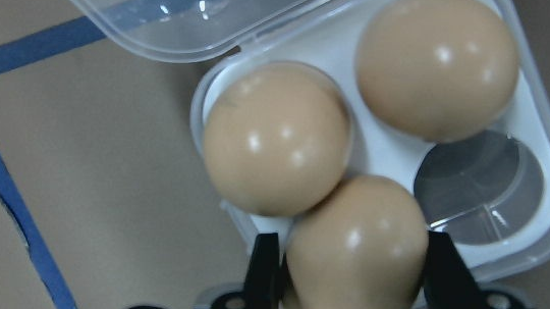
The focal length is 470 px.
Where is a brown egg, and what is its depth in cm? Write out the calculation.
Position in the image: (358, 247)
Endpoints: (287, 259), (421, 269)
Apparent size = sqrt((421 - 287)**2 + (269 - 259)**2) = 134 px
Actual size ~ 3.8 cm
Distance from the camera = focal length * actual size / apparent size = 470 * 3.8 / 134 = 13.3 cm
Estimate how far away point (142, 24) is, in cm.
16.8
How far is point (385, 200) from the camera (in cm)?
13.4
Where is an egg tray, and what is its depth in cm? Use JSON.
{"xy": [321, 40], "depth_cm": 13.8}
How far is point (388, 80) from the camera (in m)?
0.12
